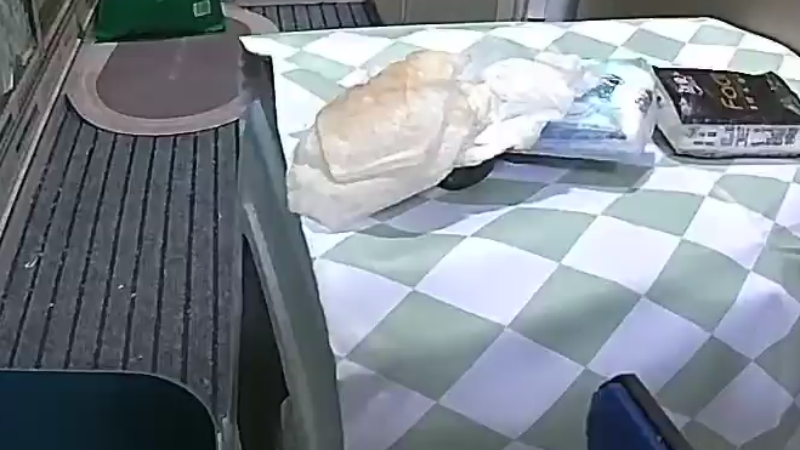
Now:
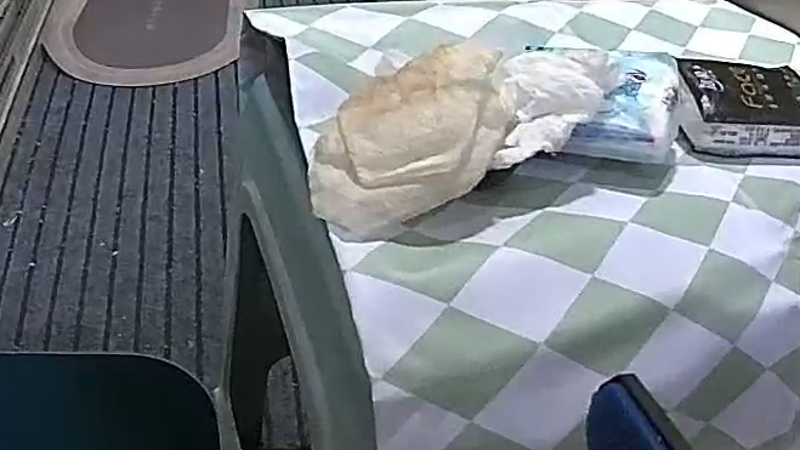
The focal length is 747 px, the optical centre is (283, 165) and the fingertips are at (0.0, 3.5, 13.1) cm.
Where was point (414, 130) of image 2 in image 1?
[384, 128]
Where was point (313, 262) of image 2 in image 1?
[292, 259]
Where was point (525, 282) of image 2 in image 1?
[492, 268]
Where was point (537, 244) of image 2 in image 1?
[506, 235]
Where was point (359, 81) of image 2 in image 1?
[339, 91]
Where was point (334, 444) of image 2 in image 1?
[316, 443]
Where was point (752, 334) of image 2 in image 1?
[730, 323]
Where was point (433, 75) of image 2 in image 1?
[405, 78]
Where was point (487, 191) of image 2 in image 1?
[460, 189]
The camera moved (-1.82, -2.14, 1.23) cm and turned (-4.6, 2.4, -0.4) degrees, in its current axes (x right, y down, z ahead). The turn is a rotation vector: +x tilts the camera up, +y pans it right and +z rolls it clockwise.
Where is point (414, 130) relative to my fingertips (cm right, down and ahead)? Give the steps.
Match in image 1: (384, 128)
Lens distortion: small
With the camera's turn undone = (384, 128) rotated by (4.6, -2.4, 0.4) degrees = (353, 68)
Shift in y = 68 - 130 = -62 px
Pixels from centre = 68 - 165 = -97 px
Depth = (focal length · move down - pixels from centre · move ahead) / shift = (747 · (-2.14) - (-97) · 1.23) / (-62) = (-1598.58 - (-119.31)) / (-62) = -1479.27 / (-62) = 23.9 cm
Right of the camera = (x - centre x) · depth / focal length = (414 - 283) · 23.9 / 747 = 4.2 cm
Down from the camera = (y - centre y) · depth / focal length = (130 - 165) · 23.9 / 747 = -1.1 cm
From the fingertips = (right, down, depth) - fingertips = (4.2, -1.1, 23.9) - (0.0, 3.5, 13.1) = (4.2, -4.6, 10.8) cm
Between the fingers? no
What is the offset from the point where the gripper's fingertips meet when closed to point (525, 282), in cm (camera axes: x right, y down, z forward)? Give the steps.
Match in image 1: (492, 268)
Lens distortion: small
With the camera's turn undone = (492, 268) rotated by (4.6, -2.4, 0.4) degrees = (457, 208)
Shift in y = 208 - 282 = -74 px
Pixels from centre = 208 - 165 = 43 px
Depth = (focal length · move down - pixels from centre · move ahead) / shift = (747 · (-2.14) - 43 · 1.23) / (-74) = (-1598.58 - 52.89) / (-74) = -1651.47 / (-74) = 22.3 cm
Right of the camera ≈ 7.6 cm
Down from the camera ≈ 3.7 cm
From the fingertips = (right, down, depth) - fingertips = (7.6, 3.7, 22.3) - (0.0, 3.5, 13.1) = (7.6, 0.2, 9.2) cm
Between the fingers? no
